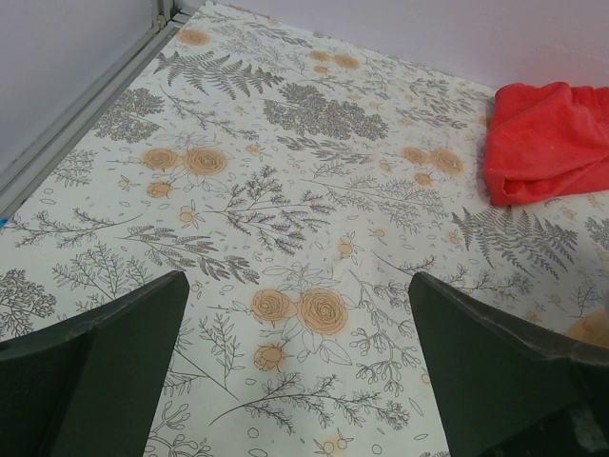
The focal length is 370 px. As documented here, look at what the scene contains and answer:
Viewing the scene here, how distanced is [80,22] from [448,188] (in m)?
0.436

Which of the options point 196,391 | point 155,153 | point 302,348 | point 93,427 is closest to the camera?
point 93,427

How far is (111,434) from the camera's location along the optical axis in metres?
0.094

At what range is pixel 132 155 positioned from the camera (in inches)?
13.26

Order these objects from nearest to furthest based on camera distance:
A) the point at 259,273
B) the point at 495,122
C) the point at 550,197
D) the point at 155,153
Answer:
the point at 259,273
the point at 155,153
the point at 550,197
the point at 495,122

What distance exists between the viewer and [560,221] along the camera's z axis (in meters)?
0.421

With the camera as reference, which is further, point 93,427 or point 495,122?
point 495,122

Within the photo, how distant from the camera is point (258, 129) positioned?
400mm

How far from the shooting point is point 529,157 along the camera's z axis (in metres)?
0.432

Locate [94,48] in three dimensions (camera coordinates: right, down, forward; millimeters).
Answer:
(-247, -215, 425)

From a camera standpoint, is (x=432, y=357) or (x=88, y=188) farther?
(x=88, y=188)

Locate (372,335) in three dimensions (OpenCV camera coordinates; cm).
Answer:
(4.9, 7.7, 28.0)

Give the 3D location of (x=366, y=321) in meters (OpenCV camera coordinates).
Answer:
(0.046, 0.068, 0.286)

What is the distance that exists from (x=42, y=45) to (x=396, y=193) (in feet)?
1.222

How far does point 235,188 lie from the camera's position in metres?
0.340

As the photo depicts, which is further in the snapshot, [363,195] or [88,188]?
[363,195]

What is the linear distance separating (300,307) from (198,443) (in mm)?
111

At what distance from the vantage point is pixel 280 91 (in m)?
0.453

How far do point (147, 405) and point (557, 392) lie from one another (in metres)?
0.110

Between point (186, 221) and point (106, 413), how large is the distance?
226 mm

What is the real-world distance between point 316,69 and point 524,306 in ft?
1.263

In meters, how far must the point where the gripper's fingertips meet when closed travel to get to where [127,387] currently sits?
0.071

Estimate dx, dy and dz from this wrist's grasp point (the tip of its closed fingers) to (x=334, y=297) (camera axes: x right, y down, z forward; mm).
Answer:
(25, 32, 143)

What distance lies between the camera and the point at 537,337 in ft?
0.278

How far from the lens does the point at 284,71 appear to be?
1.586 ft

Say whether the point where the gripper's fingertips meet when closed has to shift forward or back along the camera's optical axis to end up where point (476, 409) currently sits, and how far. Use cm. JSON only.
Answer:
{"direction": "back", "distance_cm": 5.3}

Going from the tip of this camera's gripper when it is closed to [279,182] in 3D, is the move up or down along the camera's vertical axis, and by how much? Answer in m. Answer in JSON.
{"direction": "up", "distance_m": 0.068}
